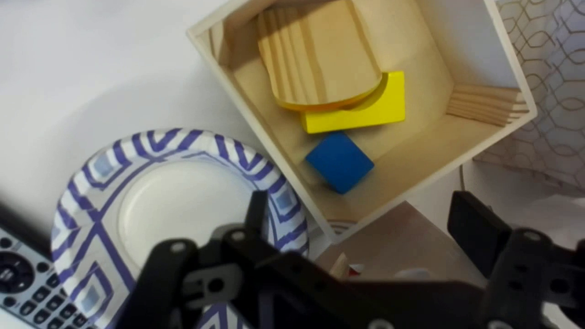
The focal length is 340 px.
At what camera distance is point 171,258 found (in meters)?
0.101

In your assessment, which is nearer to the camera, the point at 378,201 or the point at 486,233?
the point at 486,233

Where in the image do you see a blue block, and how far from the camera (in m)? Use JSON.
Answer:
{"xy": [340, 160], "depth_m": 0.206}

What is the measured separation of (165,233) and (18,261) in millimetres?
84

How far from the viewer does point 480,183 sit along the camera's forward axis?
0.250 m

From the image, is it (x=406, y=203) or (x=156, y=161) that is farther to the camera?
(x=406, y=203)

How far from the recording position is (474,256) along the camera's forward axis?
136 millimetres

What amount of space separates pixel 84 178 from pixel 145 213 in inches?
1.83

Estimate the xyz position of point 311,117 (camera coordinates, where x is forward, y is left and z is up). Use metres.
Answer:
(0.194, -0.009, 0.028)

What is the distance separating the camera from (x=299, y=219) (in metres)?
0.204

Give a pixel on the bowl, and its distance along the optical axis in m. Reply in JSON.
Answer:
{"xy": [183, 201], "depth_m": 0.221}

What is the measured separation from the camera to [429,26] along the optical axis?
21.4 cm

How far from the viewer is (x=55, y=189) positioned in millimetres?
214

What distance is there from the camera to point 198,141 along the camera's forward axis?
18.8 centimetres

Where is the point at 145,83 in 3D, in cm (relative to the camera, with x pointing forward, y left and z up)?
(20.4, 9.1, 5.0)

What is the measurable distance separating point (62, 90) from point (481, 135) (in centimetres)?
24.5

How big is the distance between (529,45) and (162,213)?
0.798 ft

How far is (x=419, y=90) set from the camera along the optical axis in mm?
225

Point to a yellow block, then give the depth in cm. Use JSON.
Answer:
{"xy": [365, 109], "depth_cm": 19.7}

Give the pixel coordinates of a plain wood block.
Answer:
[325, 55]
